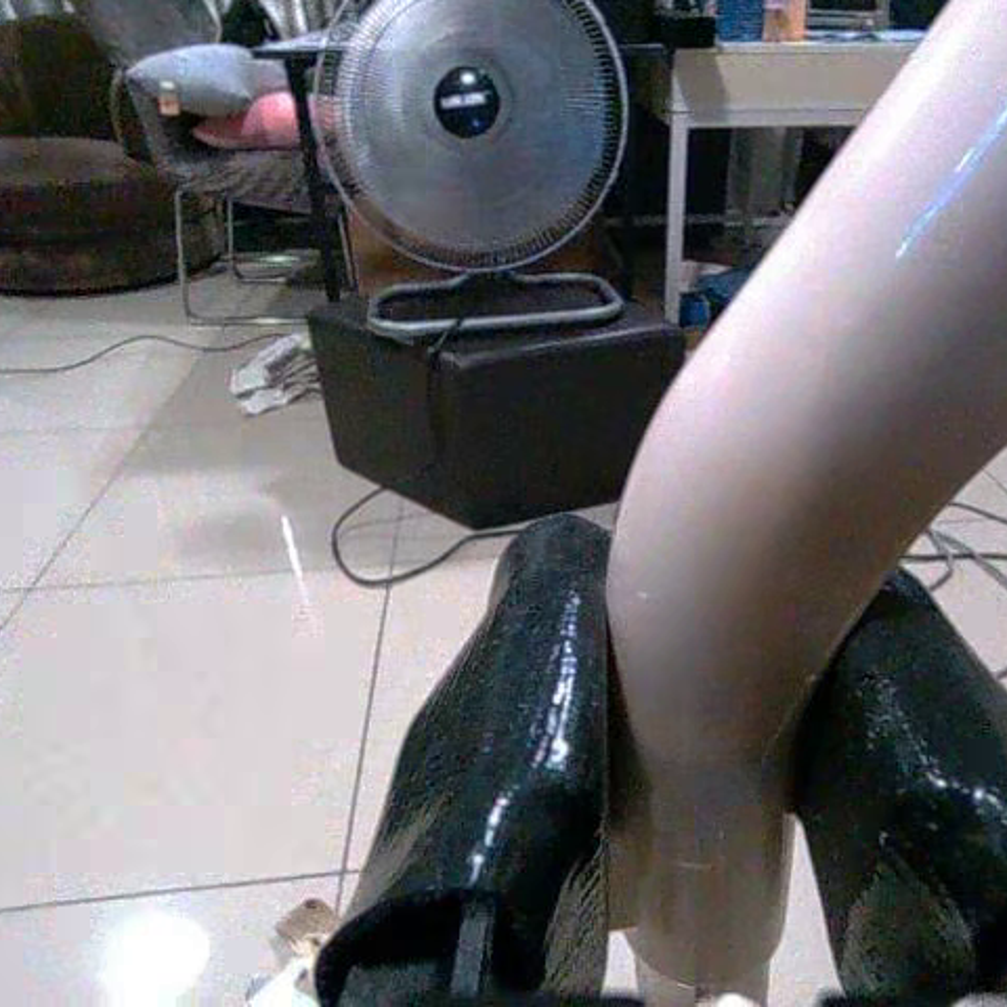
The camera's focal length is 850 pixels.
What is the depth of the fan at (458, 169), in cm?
118.2
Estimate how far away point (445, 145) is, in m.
1.164
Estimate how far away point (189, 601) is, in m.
1.183
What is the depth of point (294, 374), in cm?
171.4
